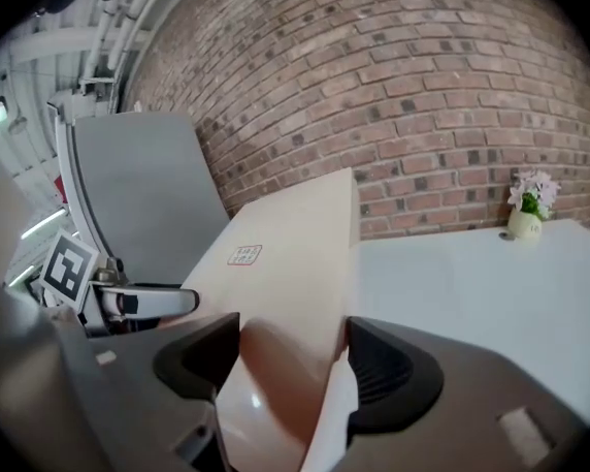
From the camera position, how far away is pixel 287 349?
7.2 cm

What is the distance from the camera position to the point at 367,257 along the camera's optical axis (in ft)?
1.490

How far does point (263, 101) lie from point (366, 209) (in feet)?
1.744

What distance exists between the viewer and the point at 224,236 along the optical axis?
0.163m

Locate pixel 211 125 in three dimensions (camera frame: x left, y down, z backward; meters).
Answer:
(0.378, -0.511, -0.583)

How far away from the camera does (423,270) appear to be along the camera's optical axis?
0.322 metres

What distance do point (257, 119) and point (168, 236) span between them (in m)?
0.529

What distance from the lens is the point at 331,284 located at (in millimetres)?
89

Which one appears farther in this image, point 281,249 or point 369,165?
point 369,165

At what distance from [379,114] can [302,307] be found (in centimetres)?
53.5

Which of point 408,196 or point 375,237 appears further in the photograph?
point 375,237

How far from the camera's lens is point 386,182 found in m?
0.437

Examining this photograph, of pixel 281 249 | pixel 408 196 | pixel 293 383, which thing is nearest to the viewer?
pixel 293 383

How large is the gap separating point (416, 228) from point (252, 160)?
2.176 ft

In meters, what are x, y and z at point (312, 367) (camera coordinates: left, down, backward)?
(-0.008, 0.063, -0.061)

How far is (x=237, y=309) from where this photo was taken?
0.100 meters

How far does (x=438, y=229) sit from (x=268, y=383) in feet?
2.032

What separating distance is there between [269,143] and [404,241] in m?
0.587

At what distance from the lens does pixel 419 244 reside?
0.410 metres

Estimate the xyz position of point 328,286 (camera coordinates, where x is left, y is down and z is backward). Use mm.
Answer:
(-20, 30, -89)

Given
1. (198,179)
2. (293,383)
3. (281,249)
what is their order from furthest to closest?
1. (198,179)
2. (281,249)
3. (293,383)

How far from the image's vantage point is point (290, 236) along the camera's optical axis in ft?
0.399

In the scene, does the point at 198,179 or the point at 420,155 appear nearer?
the point at 420,155
